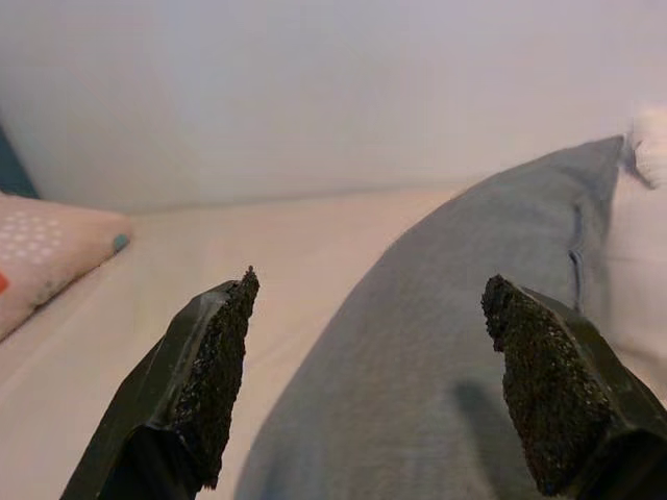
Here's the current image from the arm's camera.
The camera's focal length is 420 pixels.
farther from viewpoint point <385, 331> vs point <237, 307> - point <385, 331>
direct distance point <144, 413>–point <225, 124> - 856 millimeters
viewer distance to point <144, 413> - 68 millimeters
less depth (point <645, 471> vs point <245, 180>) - point <645, 471>
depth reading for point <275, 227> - 794 millimeters
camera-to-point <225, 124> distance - 858 millimeters
